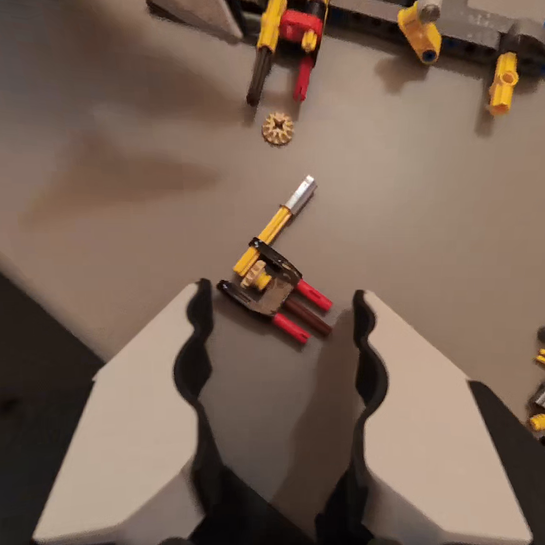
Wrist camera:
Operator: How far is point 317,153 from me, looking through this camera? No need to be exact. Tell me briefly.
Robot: The image puts point 317,153 at a depth of 17 cm.
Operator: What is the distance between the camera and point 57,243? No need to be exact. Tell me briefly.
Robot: The camera sees point 57,243 at a depth of 16 cm.
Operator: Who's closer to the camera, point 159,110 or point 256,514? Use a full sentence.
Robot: Between point 256,514 and point 159,110, the nearer to the camera turns out to be point 256,514.
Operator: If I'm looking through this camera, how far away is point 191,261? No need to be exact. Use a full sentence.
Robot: In this image, the depth of point 191,261 is roughly 16 cm.
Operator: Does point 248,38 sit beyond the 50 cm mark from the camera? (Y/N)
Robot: N
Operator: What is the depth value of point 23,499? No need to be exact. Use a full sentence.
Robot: From the viewpoint of this photo, point 23,499 is 6 cm away.
